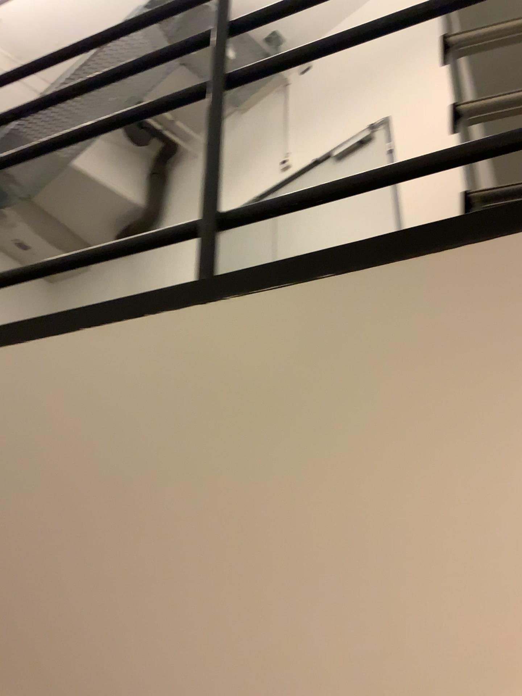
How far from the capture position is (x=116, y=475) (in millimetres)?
833

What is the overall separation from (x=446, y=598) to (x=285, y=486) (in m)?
0.22

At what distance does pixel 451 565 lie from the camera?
2.02ft

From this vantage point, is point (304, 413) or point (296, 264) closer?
point (304, 413)

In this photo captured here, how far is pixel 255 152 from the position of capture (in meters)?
4.63

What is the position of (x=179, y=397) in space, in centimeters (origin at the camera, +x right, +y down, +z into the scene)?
(-12, 8, 85)

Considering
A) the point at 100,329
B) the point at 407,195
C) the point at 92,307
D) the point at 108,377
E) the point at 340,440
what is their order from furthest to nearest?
the point at 407,195 > the point at 92,307 > the point at 100,329 > the point at 108,377 > the point at 340,440

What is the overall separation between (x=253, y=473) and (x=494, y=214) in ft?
1.74

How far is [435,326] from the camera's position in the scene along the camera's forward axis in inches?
29.5

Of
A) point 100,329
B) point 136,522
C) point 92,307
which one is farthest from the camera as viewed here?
point 92,307

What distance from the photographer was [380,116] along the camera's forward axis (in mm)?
3730

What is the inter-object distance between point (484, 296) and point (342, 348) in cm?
19

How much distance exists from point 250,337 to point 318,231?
2930 millimetres

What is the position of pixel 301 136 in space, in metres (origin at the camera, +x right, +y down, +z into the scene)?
(0.31, -1.50, 4.26)

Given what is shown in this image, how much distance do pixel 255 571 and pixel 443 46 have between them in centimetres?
122

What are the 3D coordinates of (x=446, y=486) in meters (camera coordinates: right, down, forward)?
(0.21, 0.16, 0.65)

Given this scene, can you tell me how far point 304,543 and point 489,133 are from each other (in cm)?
94

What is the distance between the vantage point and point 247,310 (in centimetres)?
88

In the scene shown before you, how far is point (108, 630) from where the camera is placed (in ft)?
2.39

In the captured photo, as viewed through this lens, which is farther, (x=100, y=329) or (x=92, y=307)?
(x=92, y=307)

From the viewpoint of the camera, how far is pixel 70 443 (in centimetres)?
89

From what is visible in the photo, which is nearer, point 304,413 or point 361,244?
point 304,413

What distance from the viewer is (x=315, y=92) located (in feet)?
14.1
